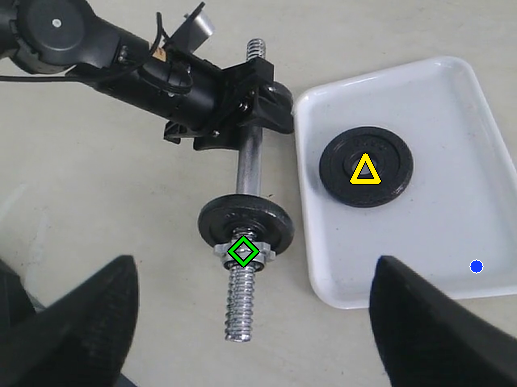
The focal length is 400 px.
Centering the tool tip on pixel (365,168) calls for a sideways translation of 11.8 cm to the right.
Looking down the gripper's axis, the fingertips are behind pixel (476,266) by 19.2 cm.
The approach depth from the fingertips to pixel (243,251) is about 14.7 cm.
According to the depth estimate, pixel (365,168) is 41.8 cm from the camera.
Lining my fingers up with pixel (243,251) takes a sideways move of 0.7 cm to the left.
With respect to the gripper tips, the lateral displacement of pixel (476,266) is 19.1 cm to the right.
